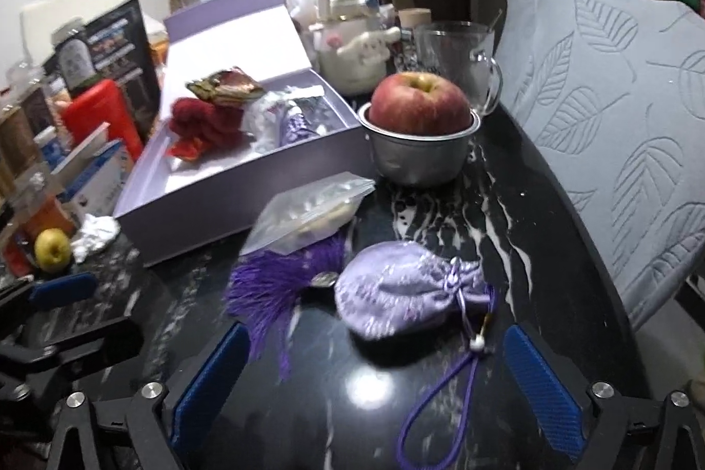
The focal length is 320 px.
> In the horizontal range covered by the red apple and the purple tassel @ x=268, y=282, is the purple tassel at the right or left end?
left
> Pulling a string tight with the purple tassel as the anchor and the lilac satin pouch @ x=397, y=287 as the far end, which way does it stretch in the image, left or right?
right
